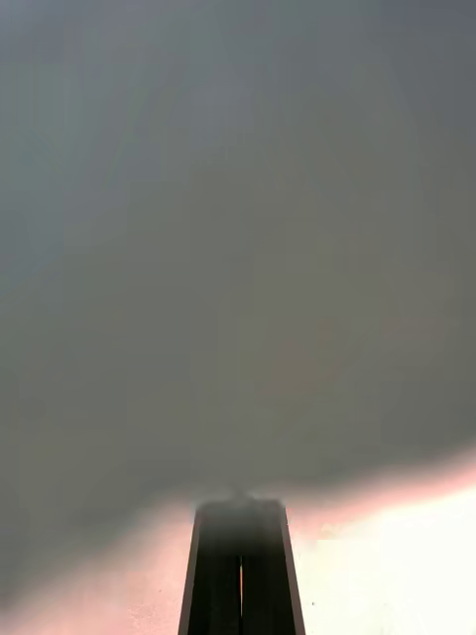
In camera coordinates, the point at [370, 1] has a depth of 0.084 metres.
